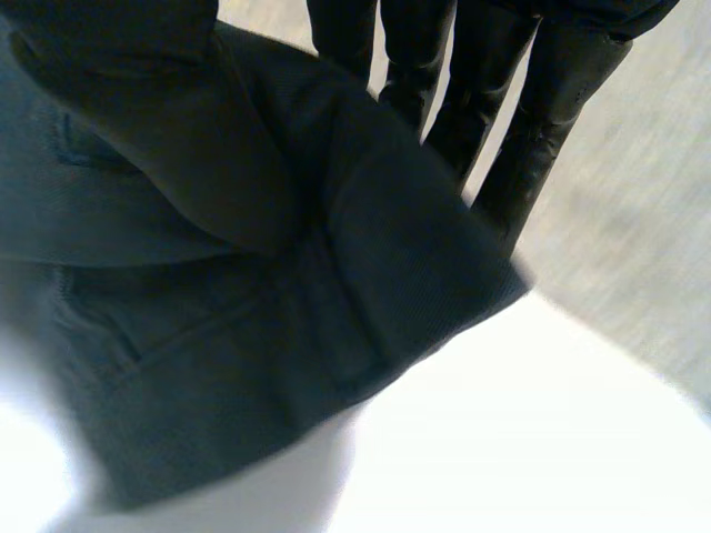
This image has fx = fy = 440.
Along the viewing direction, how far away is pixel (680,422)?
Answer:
The depth is 0.532 m.
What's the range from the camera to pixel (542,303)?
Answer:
Roughly 0.645 m from the viewpoint.
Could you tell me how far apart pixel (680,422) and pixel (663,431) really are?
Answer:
0.077 m or so.
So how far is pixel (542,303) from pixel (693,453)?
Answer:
I'd say 0.244 m.
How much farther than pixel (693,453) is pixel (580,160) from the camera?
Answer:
0.139 m, approximately.
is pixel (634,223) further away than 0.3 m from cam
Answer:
Yes.
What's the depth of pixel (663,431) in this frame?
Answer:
I'd estimate 0.481 m.
